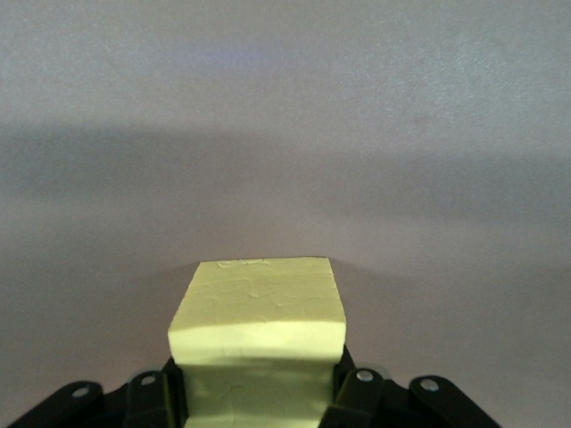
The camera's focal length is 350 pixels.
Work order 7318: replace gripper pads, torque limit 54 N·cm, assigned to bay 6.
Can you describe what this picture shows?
A pale yellow block sits between two black gripper fingers in front of a plain grey surface with soft shadows across it.

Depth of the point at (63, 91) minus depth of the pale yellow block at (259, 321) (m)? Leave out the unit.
0.032

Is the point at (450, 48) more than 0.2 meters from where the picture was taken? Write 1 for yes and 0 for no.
0

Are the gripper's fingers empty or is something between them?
Something is between them

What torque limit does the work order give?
The work order gives a torque limit of 54 N·cm.

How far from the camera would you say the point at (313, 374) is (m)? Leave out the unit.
0.123

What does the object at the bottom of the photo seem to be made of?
It looks like it is made of foam or a similar soft material.

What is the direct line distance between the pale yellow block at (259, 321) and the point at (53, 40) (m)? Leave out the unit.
0.145

